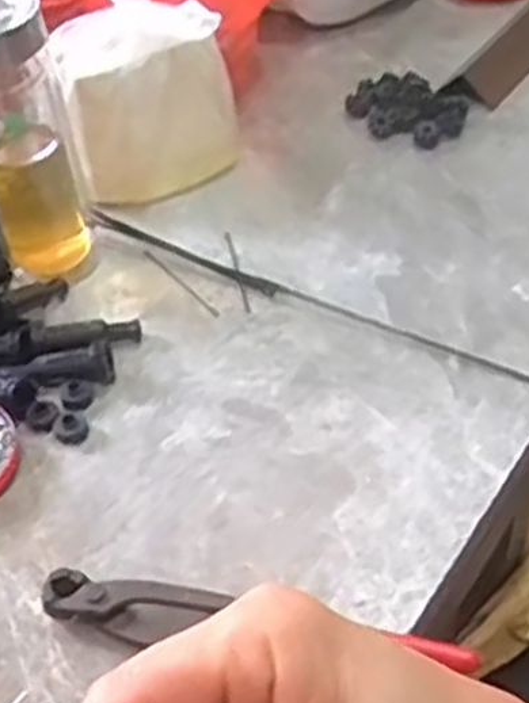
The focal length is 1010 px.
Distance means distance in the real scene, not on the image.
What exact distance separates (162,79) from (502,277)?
262 mm

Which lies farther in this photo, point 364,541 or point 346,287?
point 346,287

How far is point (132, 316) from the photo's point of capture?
24.73 inches

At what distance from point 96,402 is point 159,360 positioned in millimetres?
47

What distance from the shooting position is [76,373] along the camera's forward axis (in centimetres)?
58.4

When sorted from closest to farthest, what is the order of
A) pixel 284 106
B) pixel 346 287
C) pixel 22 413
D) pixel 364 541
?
pixel 364 541, pixel 22 413, pixel 346 287, pixel 284 106

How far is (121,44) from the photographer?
26.89 inches

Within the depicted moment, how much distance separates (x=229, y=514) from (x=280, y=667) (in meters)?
0.302

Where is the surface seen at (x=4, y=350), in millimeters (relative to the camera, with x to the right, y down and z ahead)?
(-154, -1, 596)

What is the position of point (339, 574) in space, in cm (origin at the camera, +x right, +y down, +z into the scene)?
(3.7, 11.0, 49.0)

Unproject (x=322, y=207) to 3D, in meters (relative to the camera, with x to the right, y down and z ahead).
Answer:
(0.039, -0.098, 0.709)

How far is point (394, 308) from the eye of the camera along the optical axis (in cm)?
62.6

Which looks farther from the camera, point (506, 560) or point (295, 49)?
point (295, 49)

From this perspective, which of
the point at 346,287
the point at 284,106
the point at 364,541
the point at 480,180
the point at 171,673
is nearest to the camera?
the point at 171,673

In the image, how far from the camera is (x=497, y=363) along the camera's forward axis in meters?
0.586

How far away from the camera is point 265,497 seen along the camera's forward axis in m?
0.527

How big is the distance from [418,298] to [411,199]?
0.104m

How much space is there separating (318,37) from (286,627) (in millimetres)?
731

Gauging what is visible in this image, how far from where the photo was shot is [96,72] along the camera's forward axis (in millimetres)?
677

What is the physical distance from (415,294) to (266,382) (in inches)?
4.48

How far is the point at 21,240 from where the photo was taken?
0.648 metres

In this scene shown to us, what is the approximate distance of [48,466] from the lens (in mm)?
549
